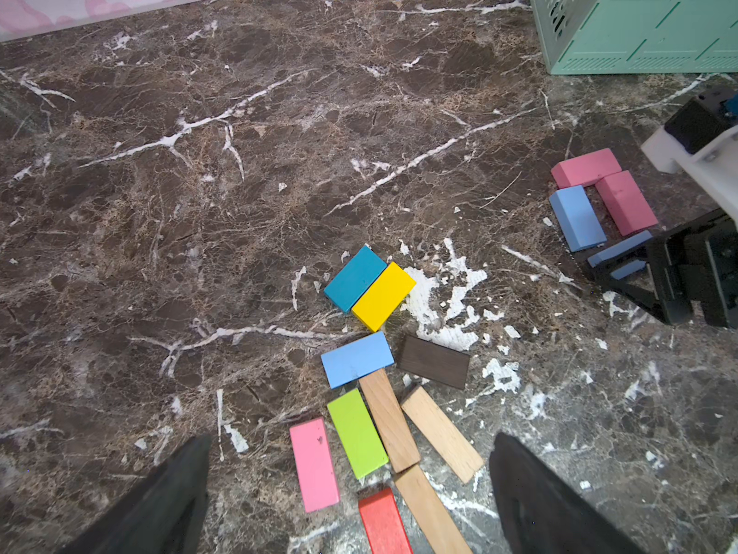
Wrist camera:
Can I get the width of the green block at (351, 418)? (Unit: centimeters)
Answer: Close to 3.0 centimeters.
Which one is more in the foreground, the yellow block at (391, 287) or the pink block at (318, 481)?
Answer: The pink block is the nearer one.
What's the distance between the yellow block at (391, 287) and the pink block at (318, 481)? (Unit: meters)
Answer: Just about 0.165 meters.
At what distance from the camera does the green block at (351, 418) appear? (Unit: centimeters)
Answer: Looks like 26.2 centimeters.
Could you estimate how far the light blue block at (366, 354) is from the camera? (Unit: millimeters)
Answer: It's 277 millimeters away.
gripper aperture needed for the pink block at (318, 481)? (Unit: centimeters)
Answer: Something like 2.8 centimeters.
